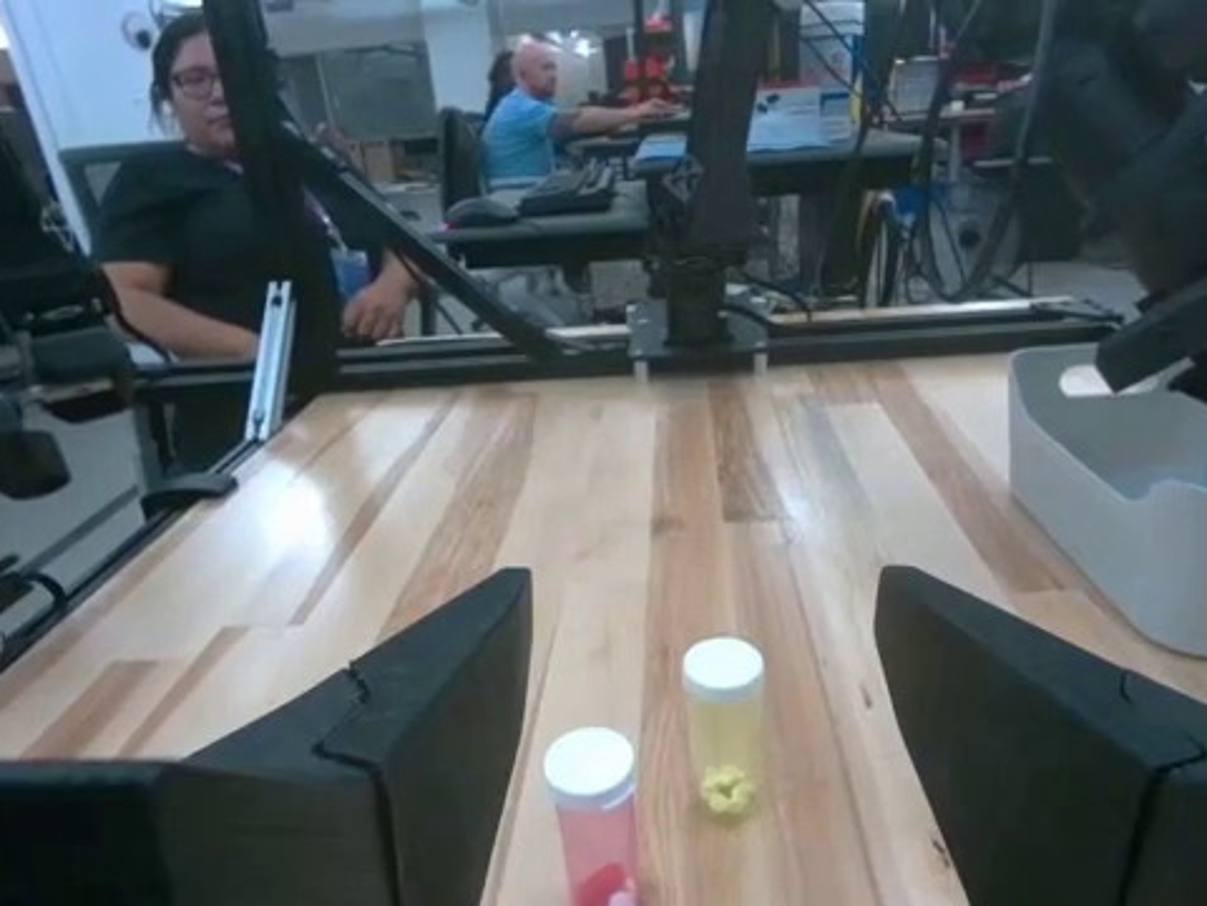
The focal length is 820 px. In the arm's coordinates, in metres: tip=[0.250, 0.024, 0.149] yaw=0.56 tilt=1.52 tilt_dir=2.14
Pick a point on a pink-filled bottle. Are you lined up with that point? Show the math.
Pink-filled bottle: pixel (589, 763)
Going straight down, the gripper lands: below the picture
Gap right in the picture ≈ -0.027 m
Gap up in the picture ≈ 0.087 m
Picture right, in the arm's axes = (cos(yaw), sin(yaw)) = (cos(0.56), sin(0.56)) = (0.847, 0.531)
Picture up, in the arm's axes = (-sin(yaw), cos(yaw)) = (-0.531, 0.847)
Move = gap right × picture right + gap up × picture up = -0.027 × (0.847, 0.531) + 0.087 × (-0.531, 0.847) = (-0.069, 0.059) m
Goal = tip + move = (0.250, 0.024) + (-0.069, 0.059) = (0.181, 0.083) m
Length of the move = √((-0.069)² + 0.059²) = 0.091 m
Lined up (within 0.02 m)? 0.091 ≥ 0.02, so no
